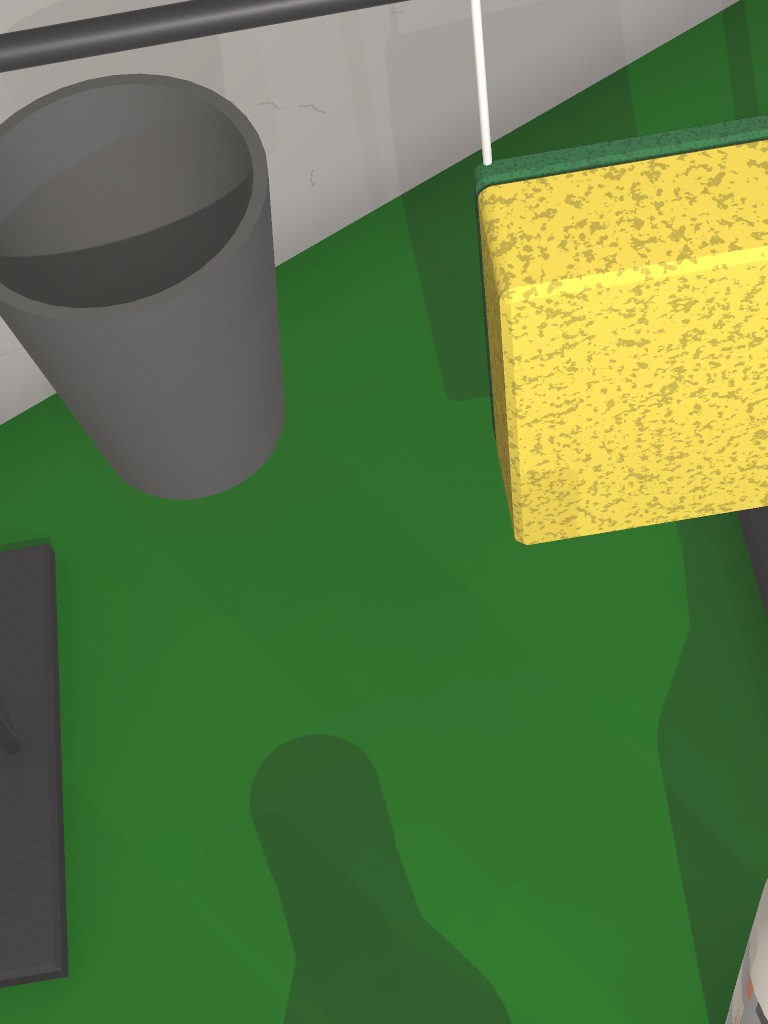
Query: Which is the far one, the spot at (670, 749) or the spot at (742, 476)?
Result: spot at (670, 749)
Query: Compute the norm of the vector from the cup seen at (131, 232) to the sponge seen at (628, 328). (in cm)
Result: 11.8
Query: the camera and the sponge seen at (628, 328) less than 19 centimeters apart? Answer yes or no.
Result: no
Query: Next: the spot at (239, 492) or the spot at (602, 152), which is closer to the camera?
Result: spot at (602, 152)
Query: Need to know how much deeper the spot at (41, 943) is than the cup seen at (131, 232). (in cm)
Result: 15.1
